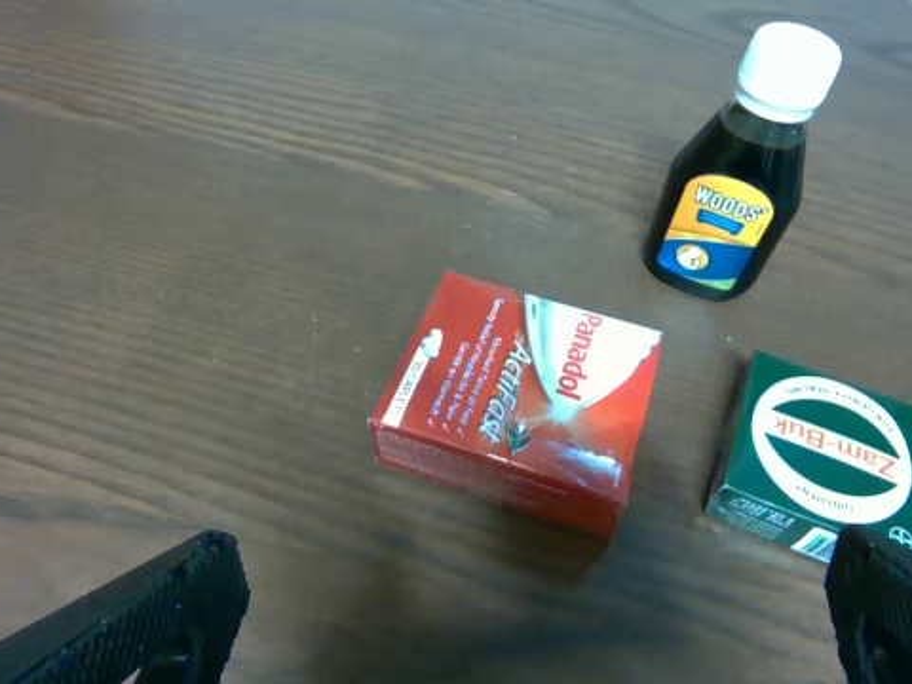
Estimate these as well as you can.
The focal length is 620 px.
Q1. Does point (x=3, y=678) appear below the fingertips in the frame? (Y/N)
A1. Y

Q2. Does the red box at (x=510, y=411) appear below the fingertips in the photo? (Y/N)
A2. N

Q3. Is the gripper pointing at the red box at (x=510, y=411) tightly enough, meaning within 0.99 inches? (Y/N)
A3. N

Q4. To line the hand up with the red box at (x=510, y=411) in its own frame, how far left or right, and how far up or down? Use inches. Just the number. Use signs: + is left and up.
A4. 0.1, -1.5

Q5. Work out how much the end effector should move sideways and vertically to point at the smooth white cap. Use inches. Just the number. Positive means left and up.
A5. -3.6, 2.7

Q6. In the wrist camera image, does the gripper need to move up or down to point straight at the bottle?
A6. up

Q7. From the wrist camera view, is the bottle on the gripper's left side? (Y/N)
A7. N

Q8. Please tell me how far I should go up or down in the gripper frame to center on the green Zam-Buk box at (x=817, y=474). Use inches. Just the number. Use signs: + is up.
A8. -2.3

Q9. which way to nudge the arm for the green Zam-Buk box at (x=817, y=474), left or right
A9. right

